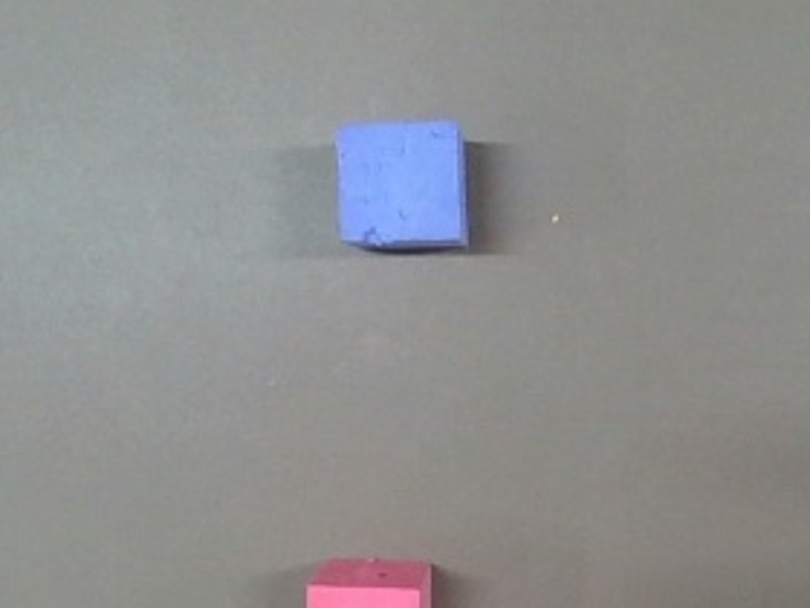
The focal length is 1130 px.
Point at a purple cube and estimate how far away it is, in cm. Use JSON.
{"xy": [397, 169], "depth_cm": 56.2}
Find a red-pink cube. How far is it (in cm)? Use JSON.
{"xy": [371, 606], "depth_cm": 58.9}
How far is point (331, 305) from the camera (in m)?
0.628
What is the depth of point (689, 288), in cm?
62.3
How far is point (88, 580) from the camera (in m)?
0.650
